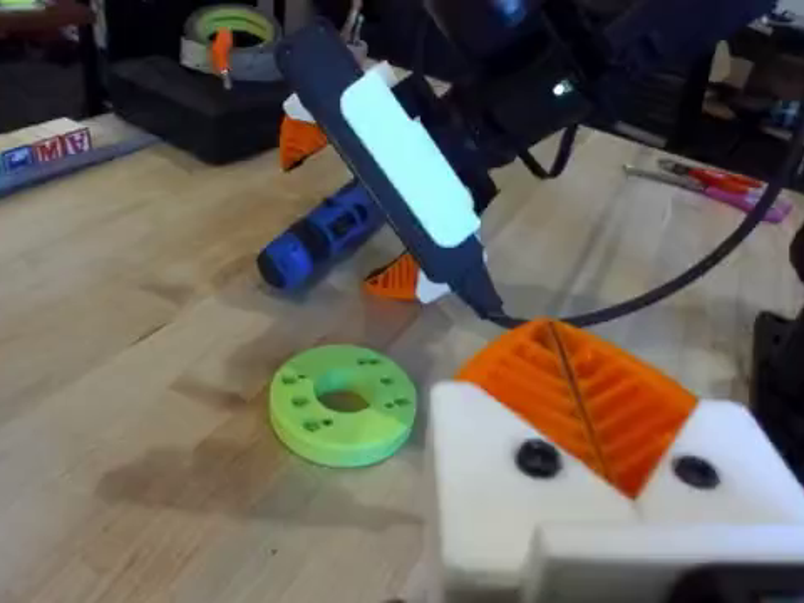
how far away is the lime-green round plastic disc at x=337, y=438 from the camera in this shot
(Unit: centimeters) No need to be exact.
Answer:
about 34 centimeters
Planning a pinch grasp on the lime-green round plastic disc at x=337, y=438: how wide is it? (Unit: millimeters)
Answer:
about 86 millimeters
